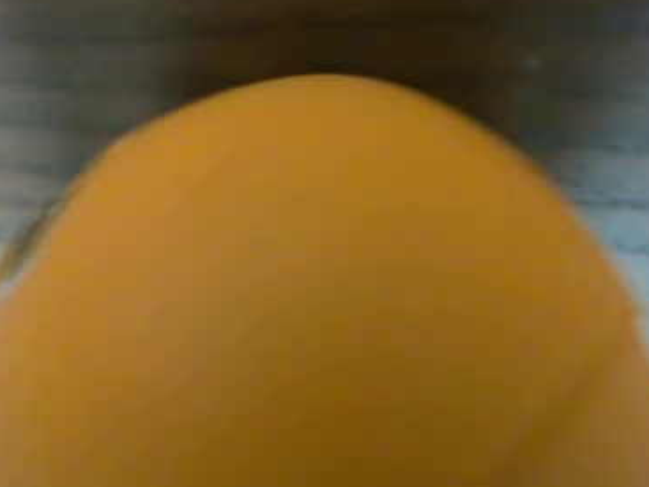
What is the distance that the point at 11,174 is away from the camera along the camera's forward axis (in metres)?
0.081

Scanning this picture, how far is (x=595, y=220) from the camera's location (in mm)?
78

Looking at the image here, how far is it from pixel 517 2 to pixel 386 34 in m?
0.014

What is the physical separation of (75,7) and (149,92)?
0.013 meters

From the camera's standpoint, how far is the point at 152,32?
67mm

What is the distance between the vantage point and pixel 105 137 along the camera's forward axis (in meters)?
0.076

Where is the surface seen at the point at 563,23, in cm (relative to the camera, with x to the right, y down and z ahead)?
(2.5, -2.3, 6.3)

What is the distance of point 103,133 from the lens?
0.249 ft

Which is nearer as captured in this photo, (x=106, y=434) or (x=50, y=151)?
(x=106, y=434)

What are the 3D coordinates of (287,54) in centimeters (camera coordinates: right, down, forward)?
(-0.4, -2.2, 6.7)

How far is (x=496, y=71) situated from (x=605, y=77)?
1.2 cm

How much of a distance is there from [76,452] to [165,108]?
0.042 m

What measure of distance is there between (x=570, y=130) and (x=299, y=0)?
0.035 meters

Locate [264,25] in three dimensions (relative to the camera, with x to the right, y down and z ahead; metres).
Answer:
(-0.007, -0.025, 0.065)

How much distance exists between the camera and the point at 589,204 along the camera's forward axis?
0.077 m

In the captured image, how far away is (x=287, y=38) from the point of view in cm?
6.6

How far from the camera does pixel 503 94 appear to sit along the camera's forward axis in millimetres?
68

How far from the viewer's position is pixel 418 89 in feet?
0.225
